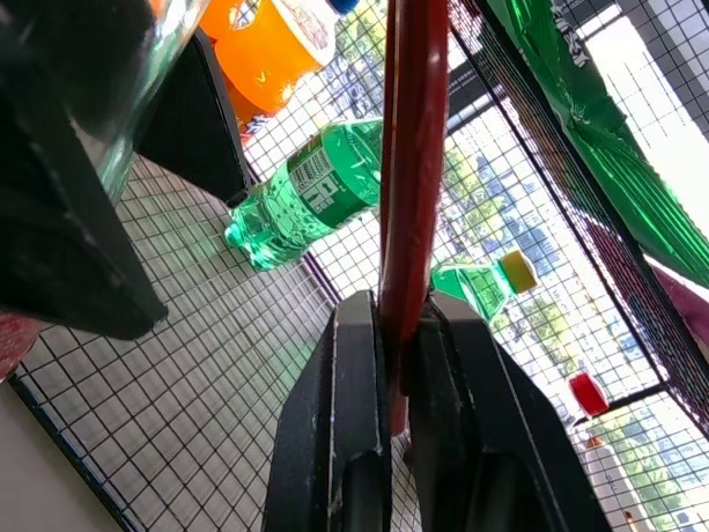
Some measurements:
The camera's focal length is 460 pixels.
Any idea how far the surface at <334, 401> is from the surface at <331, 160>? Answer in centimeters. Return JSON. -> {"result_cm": 22.7}
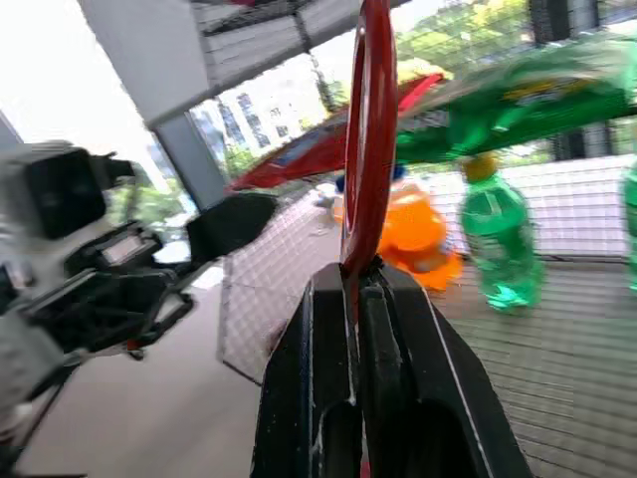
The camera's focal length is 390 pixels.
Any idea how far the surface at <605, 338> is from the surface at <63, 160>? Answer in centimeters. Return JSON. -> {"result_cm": 40.4}
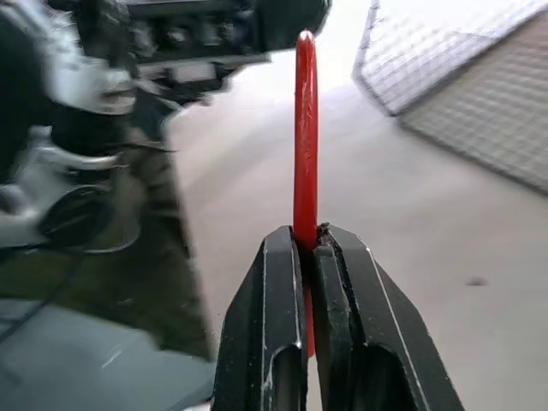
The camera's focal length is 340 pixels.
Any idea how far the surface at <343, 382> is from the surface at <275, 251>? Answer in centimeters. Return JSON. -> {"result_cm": 2.9}
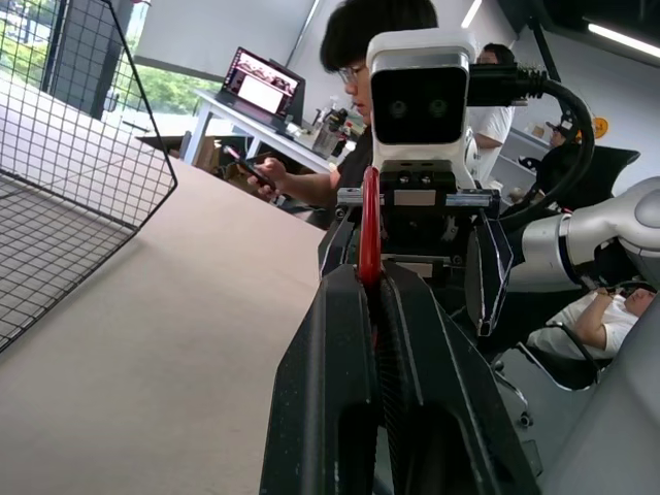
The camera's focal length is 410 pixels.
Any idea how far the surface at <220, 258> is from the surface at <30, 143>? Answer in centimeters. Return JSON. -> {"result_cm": 26.9}
